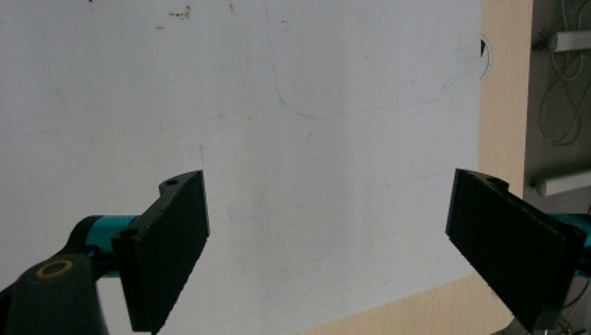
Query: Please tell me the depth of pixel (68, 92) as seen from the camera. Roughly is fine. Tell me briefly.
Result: It's roughly 0.19 m from the lens.
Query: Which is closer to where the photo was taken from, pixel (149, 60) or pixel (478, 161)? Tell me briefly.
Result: That's pixel (149, 60).
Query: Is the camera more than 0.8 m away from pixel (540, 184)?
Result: Yep
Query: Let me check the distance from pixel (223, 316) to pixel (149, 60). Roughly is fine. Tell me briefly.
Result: Roughly 0.21 m.
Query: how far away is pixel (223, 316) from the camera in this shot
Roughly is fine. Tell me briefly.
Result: 0.25 m or so.
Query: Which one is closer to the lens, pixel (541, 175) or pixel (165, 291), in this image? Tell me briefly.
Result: Pixel (165, 291) is closest.
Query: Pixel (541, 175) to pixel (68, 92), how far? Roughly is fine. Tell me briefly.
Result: 1.74 m or so.
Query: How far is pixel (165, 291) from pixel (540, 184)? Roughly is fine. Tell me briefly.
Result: Roughly 1.70 m in a straight line.
